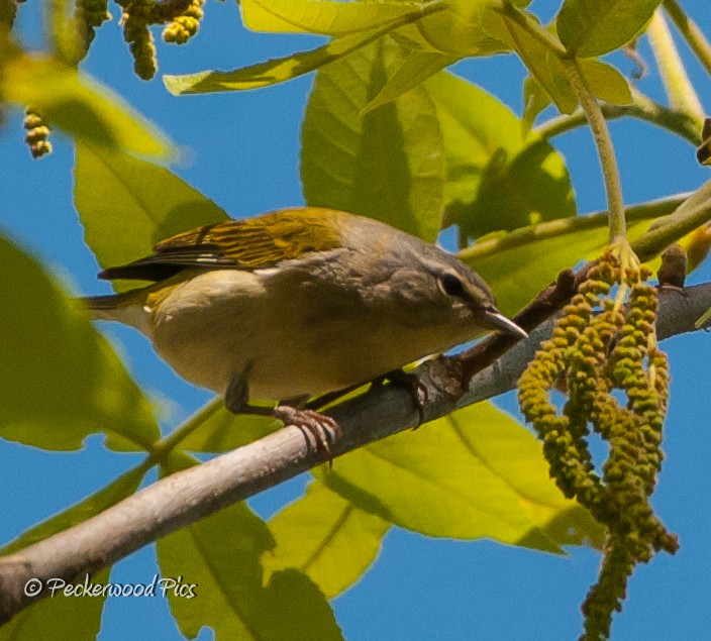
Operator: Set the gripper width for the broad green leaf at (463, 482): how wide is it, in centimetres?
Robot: 3.0
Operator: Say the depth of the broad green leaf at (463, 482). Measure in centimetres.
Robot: 36.7
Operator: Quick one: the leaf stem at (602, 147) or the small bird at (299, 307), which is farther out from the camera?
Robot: small bird
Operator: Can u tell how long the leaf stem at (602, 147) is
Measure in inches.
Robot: 1.5
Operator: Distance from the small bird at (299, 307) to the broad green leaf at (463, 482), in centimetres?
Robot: 8.3
